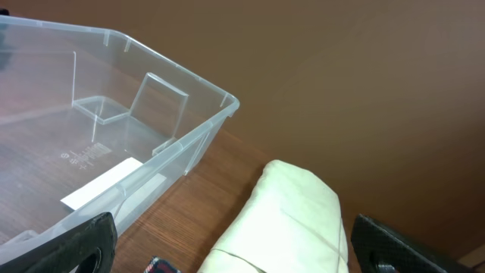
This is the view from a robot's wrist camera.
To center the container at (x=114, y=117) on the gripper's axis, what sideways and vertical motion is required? Go 23.2 cm to the left and 8.3 cm down.
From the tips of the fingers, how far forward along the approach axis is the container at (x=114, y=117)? Still 34.5 cm.
